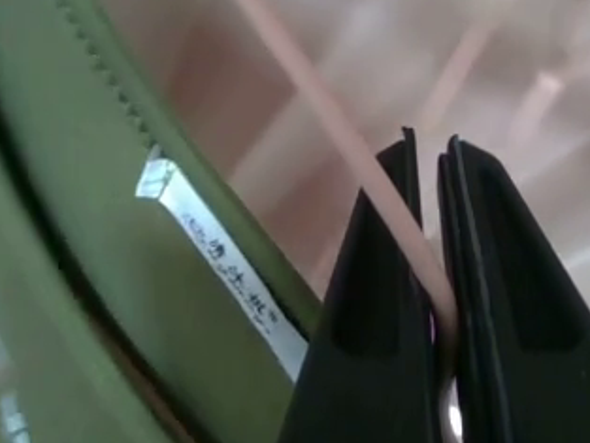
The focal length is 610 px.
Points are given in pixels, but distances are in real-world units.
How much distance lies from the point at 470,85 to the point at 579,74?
0.100 metres

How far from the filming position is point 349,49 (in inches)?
21.06

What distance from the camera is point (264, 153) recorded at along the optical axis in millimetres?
678

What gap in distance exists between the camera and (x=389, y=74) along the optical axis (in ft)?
1.821

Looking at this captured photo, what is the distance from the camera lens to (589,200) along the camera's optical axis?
0.683m

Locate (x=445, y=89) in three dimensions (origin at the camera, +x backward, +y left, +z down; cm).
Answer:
(-56.1, -14.4, -12.5)

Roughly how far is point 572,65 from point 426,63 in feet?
0.428

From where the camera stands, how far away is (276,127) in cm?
63.7

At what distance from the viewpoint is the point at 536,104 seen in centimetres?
56.0

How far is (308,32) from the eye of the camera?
1.721 feet

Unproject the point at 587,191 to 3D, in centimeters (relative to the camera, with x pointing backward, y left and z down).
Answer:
(-66.9, -34.1, -3.4)

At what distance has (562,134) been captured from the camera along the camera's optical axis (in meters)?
0.592

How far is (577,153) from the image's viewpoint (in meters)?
0.614

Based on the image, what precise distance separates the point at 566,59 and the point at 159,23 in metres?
0.361

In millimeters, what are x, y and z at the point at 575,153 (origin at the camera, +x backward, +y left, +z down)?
(-614, -301, -72)
